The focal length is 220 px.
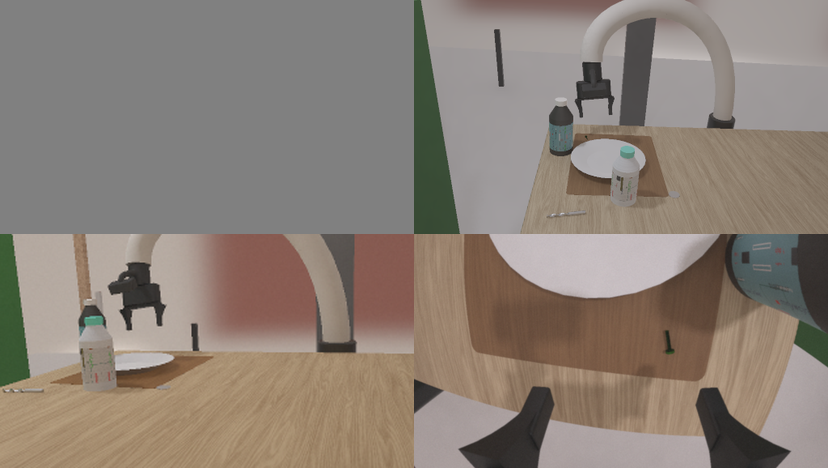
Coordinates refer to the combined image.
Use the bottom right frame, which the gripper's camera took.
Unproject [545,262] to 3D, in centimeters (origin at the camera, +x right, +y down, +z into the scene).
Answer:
(-5.5, -6.4, 14.3)

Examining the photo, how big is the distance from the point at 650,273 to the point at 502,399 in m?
0.203

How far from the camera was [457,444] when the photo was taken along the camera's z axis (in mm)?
1741

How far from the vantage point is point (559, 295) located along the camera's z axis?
165 millimetres

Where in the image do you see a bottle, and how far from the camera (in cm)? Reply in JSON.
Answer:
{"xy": [812, 265], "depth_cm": 4.8}

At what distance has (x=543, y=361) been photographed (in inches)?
7.45

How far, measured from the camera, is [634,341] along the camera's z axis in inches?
6.73

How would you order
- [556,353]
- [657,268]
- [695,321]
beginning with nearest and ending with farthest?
[657,268], [695,321], [556,353]

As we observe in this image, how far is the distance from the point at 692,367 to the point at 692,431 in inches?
2.80

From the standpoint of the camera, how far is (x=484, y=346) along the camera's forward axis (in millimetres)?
194

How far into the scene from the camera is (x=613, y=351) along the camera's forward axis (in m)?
0.177

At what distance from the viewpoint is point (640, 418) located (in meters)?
0.199

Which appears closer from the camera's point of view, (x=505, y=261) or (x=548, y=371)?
(x=505, y=261)

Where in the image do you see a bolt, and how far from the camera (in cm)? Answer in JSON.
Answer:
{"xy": [670, 349], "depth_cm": 16.4}

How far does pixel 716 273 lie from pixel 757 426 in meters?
0.161

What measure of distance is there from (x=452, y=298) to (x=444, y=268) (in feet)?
0.116

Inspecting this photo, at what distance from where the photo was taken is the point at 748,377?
16.9cm

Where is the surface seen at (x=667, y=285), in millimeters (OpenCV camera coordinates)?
(34, -48, 151)
